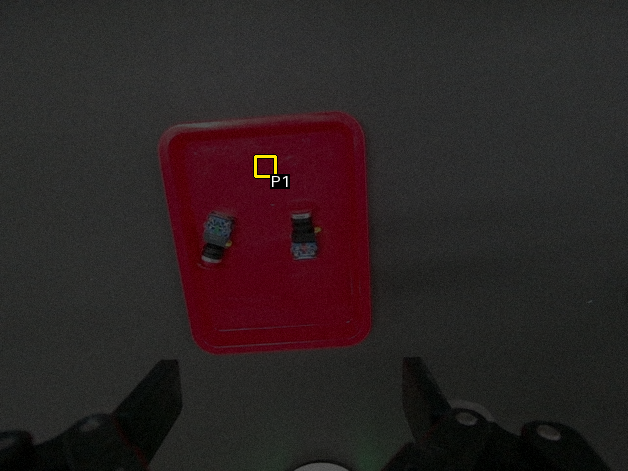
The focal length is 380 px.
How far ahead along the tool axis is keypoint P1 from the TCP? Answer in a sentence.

Projected onto the approach axis, the distance from the fingertips to keypoint P1 comes to 36.2 cm.

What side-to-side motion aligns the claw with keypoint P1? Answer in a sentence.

Lining my fingers up with keypoint P1 takes a sideways move of 6.0 cm to the left.

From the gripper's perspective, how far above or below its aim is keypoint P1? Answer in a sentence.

The TCP, moving up or down in the tool frame to center on keypoint P1, needs to go 12.9 cm up.

